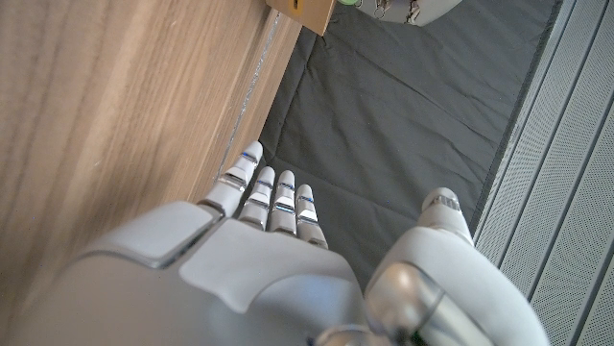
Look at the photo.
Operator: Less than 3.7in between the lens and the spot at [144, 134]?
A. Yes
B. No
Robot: B
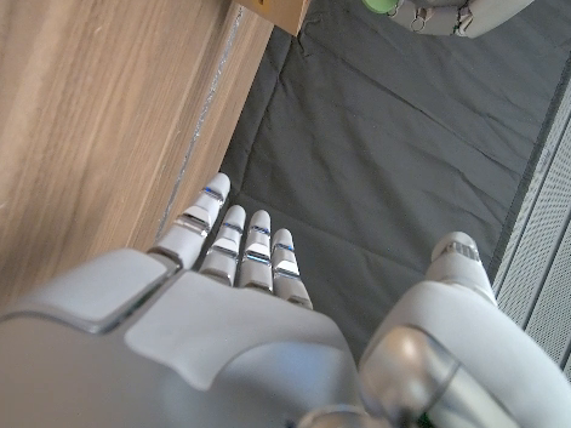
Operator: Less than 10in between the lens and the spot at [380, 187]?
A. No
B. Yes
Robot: A
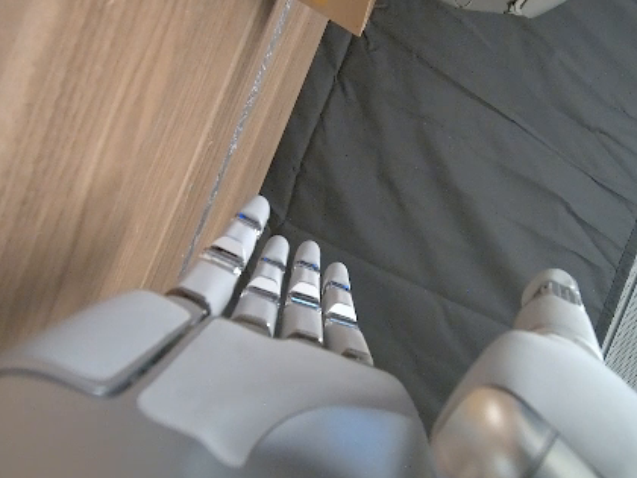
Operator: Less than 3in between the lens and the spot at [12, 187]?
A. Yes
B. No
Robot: B
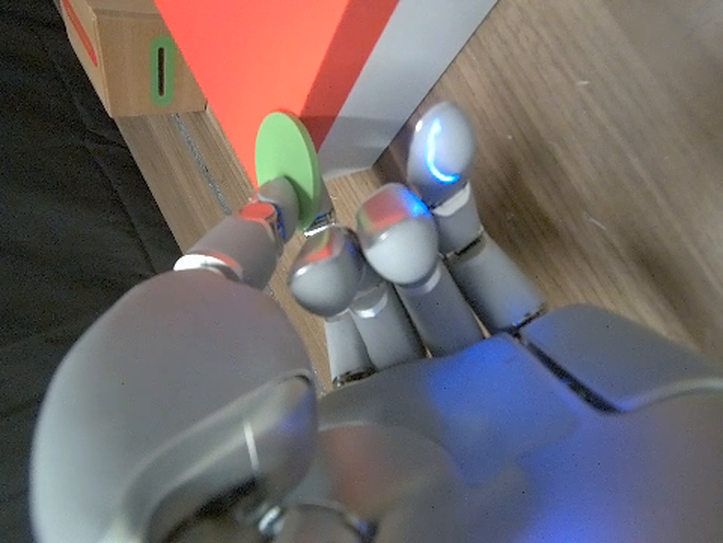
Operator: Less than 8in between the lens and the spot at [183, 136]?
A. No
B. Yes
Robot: A
